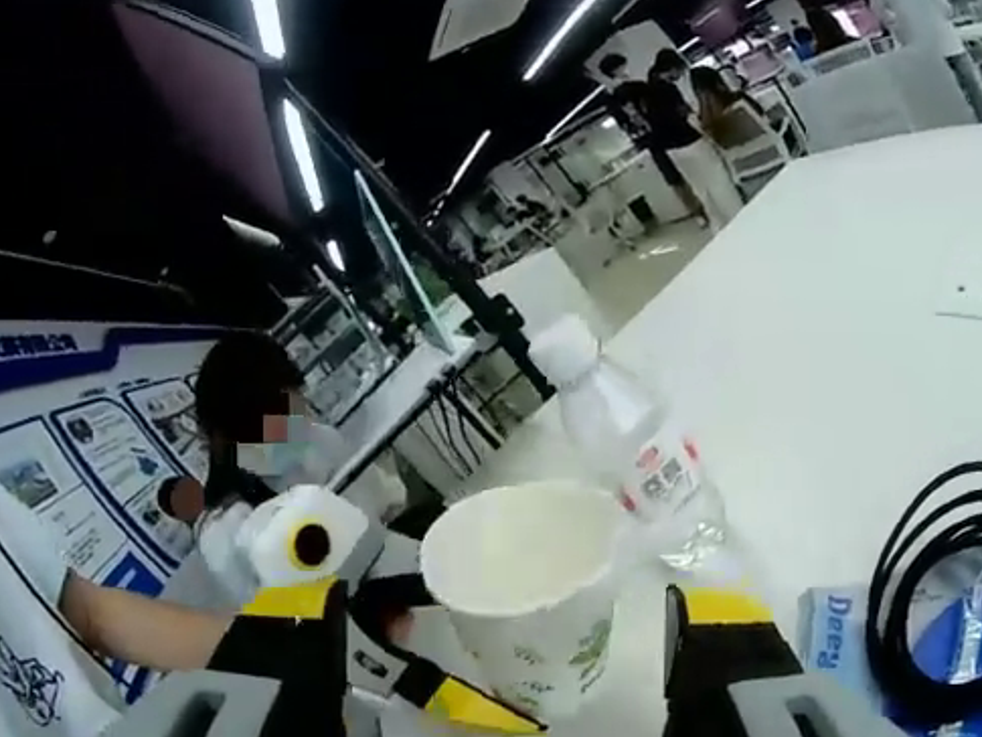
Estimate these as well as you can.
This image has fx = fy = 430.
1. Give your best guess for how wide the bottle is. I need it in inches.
approx. 1.9 inches
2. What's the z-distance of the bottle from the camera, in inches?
approx. 8.0 inches
